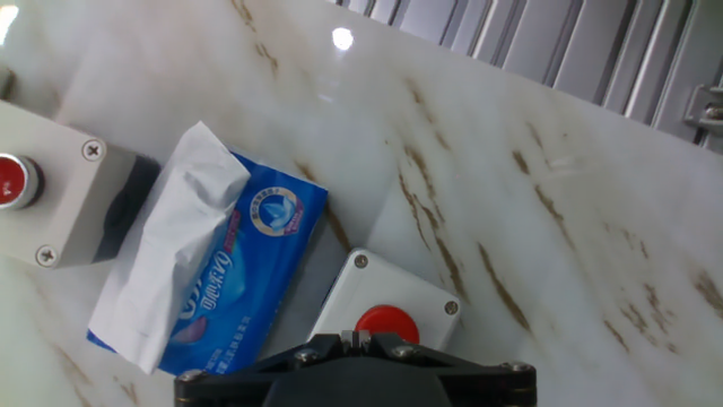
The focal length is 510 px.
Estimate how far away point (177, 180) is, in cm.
29.5
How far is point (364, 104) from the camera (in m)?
0.364
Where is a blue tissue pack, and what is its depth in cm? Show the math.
Location: (254, 253)
Edges: (202, 263), (284, 292)
Size in the image = √((284 − 202)² + (292 − 263)²) = 87 px
True size ≈ 5.2 cm
Depth = focal length × true size ÷ size in the image = 510 × 5.2 ÷ 87 = 30.5 cm
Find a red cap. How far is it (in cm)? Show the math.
Location: (385, 318)
Edges: (362, 315), (417, 328)
Size in the image = √((417 − 362)² + (328 − 315)²) = 57 px
True size ≈ 2.9 cm
Depth = focal length × true size ÷ size in the image = 510 × 2.9 ÷ 57 = 25.9 cm
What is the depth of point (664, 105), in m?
0.380
